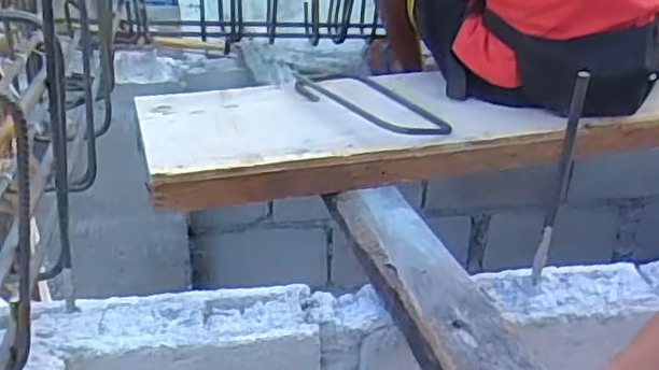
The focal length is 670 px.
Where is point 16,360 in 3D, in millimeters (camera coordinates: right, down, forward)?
(-299, 168, 640)

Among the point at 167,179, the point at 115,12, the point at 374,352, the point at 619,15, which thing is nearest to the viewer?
the point at 374,352

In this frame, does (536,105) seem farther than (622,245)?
No

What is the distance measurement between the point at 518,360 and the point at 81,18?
4.090 feet

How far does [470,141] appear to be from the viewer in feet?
3.209

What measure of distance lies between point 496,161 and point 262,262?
98.5 cm

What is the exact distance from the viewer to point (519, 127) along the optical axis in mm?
1005

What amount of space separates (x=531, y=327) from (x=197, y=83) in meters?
1.043

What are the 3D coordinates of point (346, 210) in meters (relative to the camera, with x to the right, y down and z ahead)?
(0.023, 0.034, 0.910)

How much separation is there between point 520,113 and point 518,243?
0.984m

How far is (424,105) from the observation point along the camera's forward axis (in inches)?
42.39

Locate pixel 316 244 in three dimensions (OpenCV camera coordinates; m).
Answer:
(-0.037, 0.165, 1.849)

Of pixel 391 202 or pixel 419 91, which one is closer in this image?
pixel 391 202

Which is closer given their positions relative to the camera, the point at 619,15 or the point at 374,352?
the point at 374,352

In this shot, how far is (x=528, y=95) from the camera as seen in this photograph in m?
1.050

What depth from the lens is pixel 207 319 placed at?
769 millimetres

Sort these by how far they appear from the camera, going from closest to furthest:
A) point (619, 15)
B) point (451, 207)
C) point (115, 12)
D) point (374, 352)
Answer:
1. point (374, 352)
2. point (619, 15)
3. point (115, 12)
4. point (451, 207)

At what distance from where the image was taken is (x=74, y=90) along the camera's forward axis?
126.4cm

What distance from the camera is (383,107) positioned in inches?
41.31

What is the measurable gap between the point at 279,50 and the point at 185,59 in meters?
0.217

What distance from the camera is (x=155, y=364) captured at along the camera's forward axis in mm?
734

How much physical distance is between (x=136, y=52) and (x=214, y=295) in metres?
0.858

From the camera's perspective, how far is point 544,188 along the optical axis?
1858 mm
